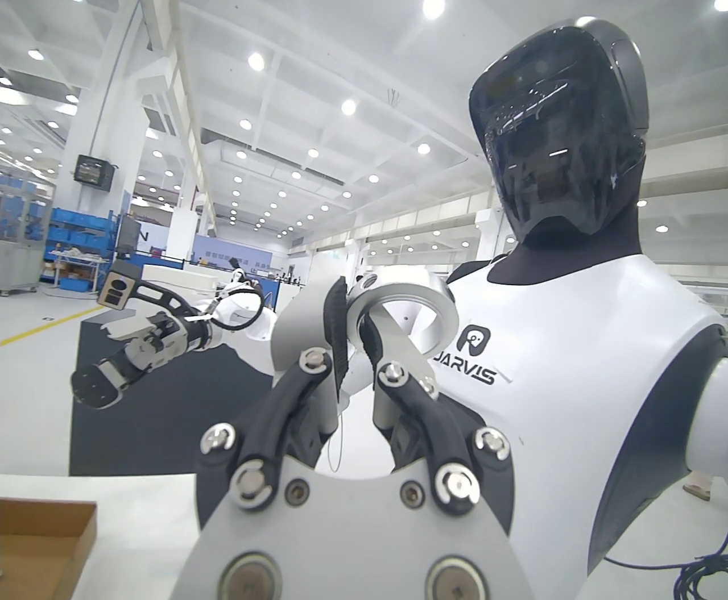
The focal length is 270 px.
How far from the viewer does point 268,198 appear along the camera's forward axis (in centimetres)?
809.2

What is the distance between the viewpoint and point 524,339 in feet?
0.781

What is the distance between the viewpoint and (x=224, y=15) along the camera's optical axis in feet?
12.473

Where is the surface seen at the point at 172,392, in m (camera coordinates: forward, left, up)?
(1.062, 0.731, -0.357)

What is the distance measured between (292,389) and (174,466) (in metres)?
1.413

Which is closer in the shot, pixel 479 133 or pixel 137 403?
pixel 479 133

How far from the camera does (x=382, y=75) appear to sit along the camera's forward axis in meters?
4.404

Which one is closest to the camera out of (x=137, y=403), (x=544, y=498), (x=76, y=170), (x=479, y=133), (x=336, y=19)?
(x=544, y=498)

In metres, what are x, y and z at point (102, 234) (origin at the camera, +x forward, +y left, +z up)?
(4.605, 4.506, 1.241)

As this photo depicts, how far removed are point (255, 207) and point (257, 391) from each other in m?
7.968

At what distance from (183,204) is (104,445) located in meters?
7.495

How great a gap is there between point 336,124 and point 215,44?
252.0 cm

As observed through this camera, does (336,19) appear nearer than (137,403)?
No

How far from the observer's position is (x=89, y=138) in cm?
426.8

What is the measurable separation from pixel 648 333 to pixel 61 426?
2.639 meters

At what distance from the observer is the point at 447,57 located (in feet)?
12.915

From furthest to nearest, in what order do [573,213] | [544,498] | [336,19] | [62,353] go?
[336,19], [62,353], [573,213], [544,498]

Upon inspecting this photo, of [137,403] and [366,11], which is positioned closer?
[137,403]

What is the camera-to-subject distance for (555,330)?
23.1 cm

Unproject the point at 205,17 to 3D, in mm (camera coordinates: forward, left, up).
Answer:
(3799, 2319, 4431)

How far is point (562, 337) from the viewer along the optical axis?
225mm

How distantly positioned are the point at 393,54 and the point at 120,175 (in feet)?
16.952

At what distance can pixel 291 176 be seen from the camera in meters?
7.793
